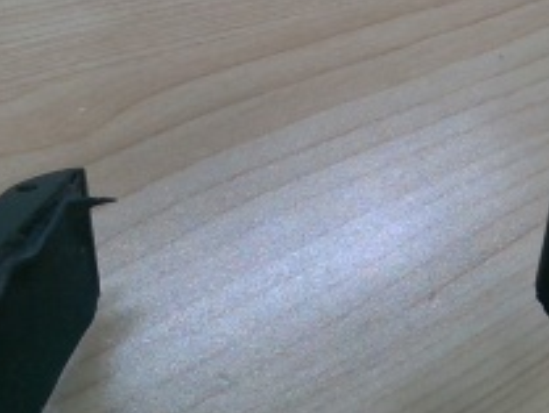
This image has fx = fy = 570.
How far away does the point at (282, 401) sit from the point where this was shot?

Around 11.2 cm

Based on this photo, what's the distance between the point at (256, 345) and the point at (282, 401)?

Around 1.2 cm

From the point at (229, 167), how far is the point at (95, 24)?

Around 5.6 cm

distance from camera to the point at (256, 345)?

Around 11.7 cm

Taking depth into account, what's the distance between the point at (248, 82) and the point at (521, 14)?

Around 9.7 cm

